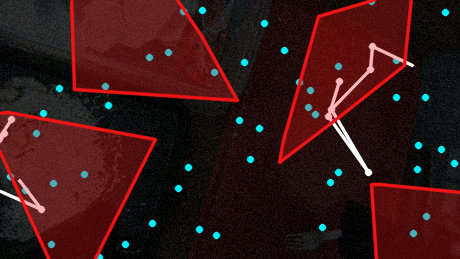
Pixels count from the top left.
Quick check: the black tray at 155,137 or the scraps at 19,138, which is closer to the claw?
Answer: the black tray
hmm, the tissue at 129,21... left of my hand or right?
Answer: left
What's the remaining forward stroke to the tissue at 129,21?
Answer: 191 millimetres
